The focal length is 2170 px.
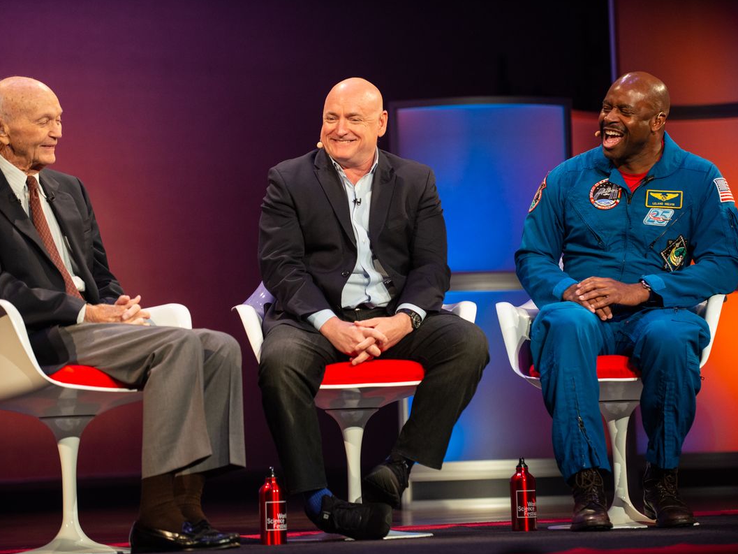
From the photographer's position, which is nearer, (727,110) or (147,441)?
(147,441)

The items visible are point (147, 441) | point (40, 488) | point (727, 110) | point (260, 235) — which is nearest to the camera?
point (147, 441)

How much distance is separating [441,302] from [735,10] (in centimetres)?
375

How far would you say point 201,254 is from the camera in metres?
13.1

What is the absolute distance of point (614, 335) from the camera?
24.1 ft

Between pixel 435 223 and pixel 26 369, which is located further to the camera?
pixel 435 223

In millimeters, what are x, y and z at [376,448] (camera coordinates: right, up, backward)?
(47, -1043, -13157)

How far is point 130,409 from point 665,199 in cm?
583

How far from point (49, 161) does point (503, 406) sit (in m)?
3.54

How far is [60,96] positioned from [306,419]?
6.57 metres

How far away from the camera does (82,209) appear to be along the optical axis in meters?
7.46

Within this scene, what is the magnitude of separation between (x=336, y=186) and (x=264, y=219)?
0.90 ft

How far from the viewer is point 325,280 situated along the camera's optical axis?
7297mm

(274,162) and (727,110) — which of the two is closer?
(727,110)

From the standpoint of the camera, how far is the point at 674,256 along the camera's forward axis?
7551 mm

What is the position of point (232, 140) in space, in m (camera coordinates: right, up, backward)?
(-0.83, 0.83, -13.16)

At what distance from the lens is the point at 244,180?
13.2 meters

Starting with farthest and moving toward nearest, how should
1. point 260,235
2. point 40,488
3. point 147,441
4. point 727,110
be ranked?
point 40,488
point 727,110
point 260,235
point 147,441

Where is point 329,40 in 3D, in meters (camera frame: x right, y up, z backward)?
(-0.24, 1.46, -13.34)

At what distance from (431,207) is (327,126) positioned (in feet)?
1.58

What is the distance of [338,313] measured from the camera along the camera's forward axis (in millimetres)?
7332

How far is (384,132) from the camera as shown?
7.73 m

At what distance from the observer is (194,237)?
1306 centimetres
